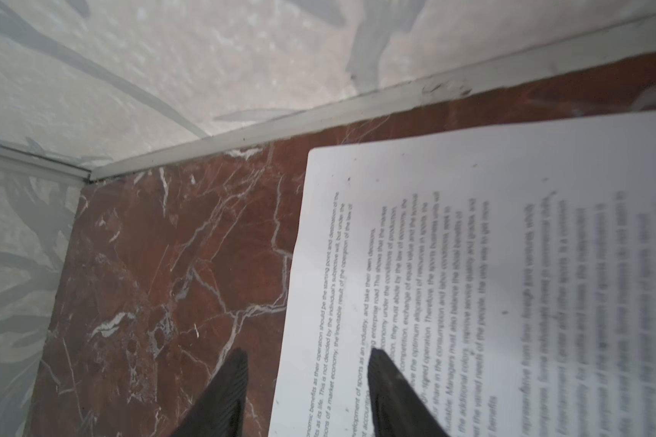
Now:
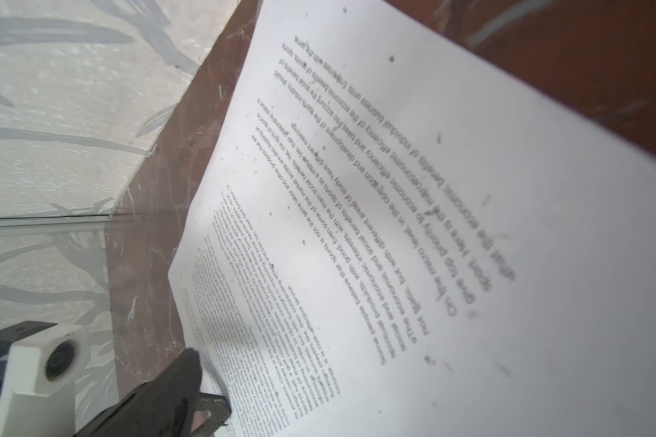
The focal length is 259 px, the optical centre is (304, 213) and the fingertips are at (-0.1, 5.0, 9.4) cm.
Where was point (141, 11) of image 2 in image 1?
[396, 0]
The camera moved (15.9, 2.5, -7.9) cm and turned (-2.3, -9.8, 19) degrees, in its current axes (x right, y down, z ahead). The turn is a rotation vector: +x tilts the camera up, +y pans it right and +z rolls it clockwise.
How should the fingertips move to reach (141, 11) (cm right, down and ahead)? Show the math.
In image 1: (396, 0)
Lens distortion: small
With the camera's turn undone = (396, 0) rotated by (2.3, 9.8, -19) degrees = (367, -59)
Parallax in x = 367 − 141 = 226 px
Pixels from centre = 367 − 304 = 63 px
Depth = (focal length × move right − pixels from centre × move ahead) / parallax = (259 × 15.9 − 63 × (-7.9)) / 226 = (4118.1 − (-497.7)) / 226 = 4615.8 / 226 = 20.4 cm
Right of the camera ≈ -12.9 cm
Down from the camera ≈ -15.0 cm
From the fingertips = (right, down, depth) − fingertips = (-12.9, -15.0, 20.4) − (-0.1, 5.0, 9.4) = (-12.8, -20.0, 11.0) cm
Is that point where the fingertips would close? no
